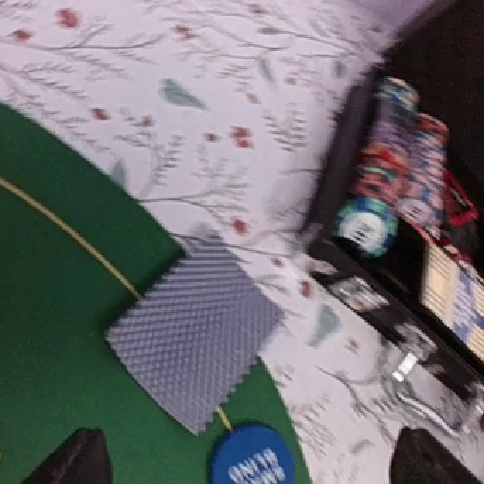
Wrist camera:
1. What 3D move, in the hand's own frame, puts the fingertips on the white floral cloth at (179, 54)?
4.5 centimeters to the left, then 5.2 centimeters up, then 23.9 centimeters forward
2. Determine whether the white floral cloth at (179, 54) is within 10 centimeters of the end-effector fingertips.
no
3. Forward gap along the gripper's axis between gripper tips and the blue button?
approximately 7.0 centimeters
